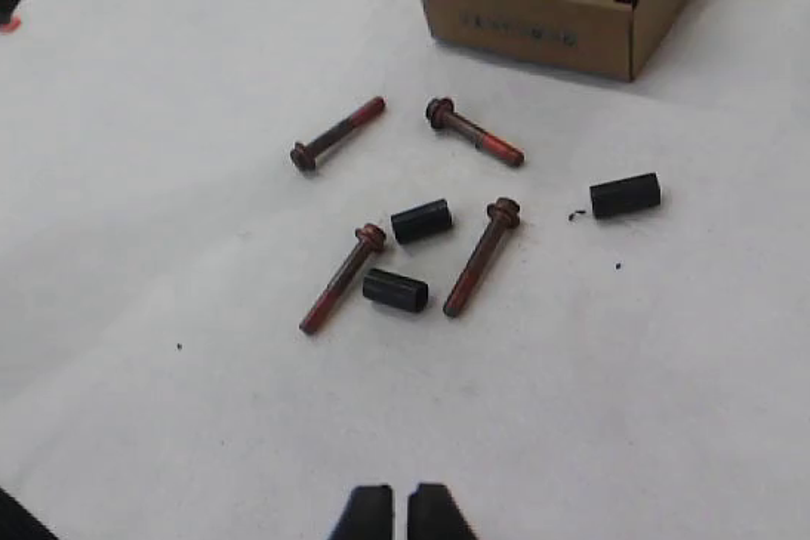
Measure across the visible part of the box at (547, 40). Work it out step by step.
Actual size ≈ 14.4 cm
Endpoints: (444, 40), (661, 40)
Size in the image = 661 - 444 = 217 px
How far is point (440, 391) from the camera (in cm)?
37.4
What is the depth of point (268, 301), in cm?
44.0
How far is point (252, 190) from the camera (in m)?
0.493
